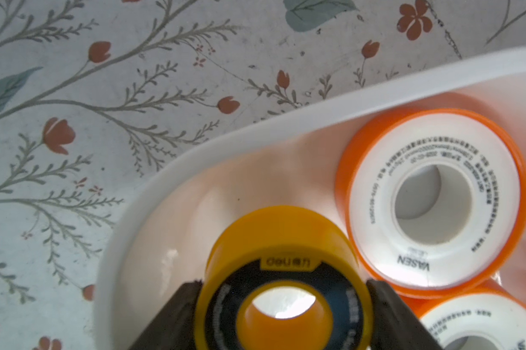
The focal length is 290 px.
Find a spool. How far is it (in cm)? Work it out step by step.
Position in the image: (281, 266)
Edge pixels: (198, 298), (370, 299)
Span in the image = √((370 - 198)² + (299 - 298)²) = 172 px
Physical span ≈ 4.6 cm
Distance from the camera = focal length · physical span / span in the image = 290 · 4.6 / 172 = 7.8 cm
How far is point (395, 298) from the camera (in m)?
0.081
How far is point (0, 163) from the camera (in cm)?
13.2
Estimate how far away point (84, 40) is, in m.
0.125
